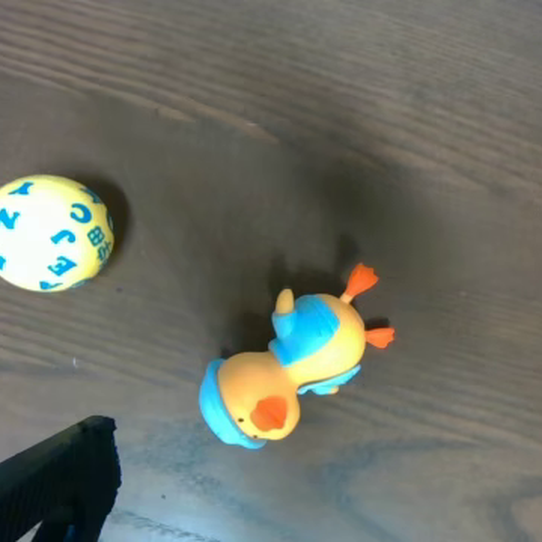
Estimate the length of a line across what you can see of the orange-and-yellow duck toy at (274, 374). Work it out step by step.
Actual span ~ 12.4 cm
Edge pixels: (214, 432), (376, 277)
Span in pixels = sqrt((376 - 214)**2 + (432 - 277)**2) = 224 px
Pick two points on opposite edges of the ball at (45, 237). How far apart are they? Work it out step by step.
Actual span ~ 6.2 cm
Edge pixels: (45, 175), (45, 291)
Span in pixels = 291 - 175 = 116 px
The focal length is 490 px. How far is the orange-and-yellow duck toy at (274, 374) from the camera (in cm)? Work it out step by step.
Distance from the camera = focal length * actual span / span in pixels = 490 * 12.4 / 224 = 27.1 cm
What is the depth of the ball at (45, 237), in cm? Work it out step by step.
Distance from the camera = focal length * actual span / span in pixels = 490 * 6.2 / 116 = 26.2 cm
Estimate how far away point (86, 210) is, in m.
0.263
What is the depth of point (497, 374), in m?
0.333
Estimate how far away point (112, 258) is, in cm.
30.8
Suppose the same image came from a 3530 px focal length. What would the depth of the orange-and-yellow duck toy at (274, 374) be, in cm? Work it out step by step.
Distance from the camera = focal length * actual span / span in pixels = 3530 * 12.4 / 224 = 195.4 cm
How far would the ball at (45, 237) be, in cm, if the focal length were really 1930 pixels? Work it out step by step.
Distance from the camera = focal length * actual span / span in pixels = 1930 * 6.2 / 116 = 103.2 cm
